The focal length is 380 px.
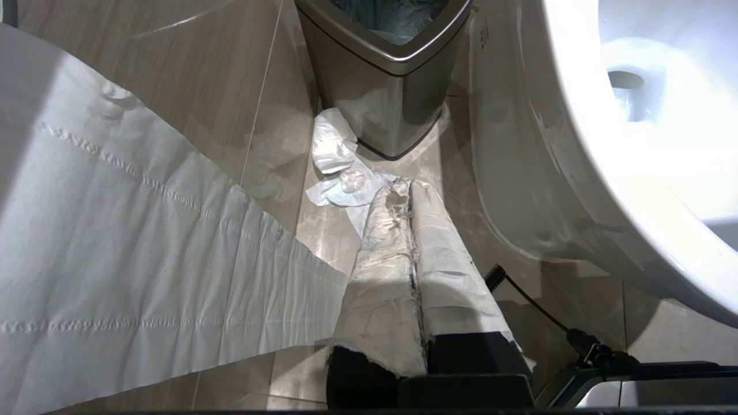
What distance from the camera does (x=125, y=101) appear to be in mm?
124

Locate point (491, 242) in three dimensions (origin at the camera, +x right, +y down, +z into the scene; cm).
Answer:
(22.9, 6.0, 71.8)

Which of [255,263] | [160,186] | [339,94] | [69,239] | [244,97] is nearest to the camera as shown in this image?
[69,239]

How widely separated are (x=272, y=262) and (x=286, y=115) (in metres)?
0.375

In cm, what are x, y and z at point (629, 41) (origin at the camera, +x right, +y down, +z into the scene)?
(34.6, -22.7, 49.9)

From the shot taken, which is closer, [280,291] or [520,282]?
[280,291]

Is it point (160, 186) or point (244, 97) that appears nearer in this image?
point (160, 186)

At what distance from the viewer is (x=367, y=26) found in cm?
64.4

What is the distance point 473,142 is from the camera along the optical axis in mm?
770

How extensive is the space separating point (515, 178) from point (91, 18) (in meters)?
0.550

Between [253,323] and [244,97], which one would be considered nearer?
[253,323]

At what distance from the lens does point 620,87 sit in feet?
1.789

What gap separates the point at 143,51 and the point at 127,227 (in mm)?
198

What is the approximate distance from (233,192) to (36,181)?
0.113 m

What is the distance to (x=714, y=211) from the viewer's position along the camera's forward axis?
412 mm

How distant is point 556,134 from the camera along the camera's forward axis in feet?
1.165

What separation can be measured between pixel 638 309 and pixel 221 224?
29.99 inches

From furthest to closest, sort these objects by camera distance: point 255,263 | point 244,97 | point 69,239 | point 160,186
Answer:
1. point 244,97
2. point 255,263
3. point 160,186
4. point 69,239

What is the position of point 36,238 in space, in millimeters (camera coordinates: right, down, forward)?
(-90, 7, 99)

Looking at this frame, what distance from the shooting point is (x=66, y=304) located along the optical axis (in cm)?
10.8

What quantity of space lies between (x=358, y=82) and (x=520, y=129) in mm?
250

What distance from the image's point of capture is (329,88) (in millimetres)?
668

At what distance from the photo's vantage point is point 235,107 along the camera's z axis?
42.3cm
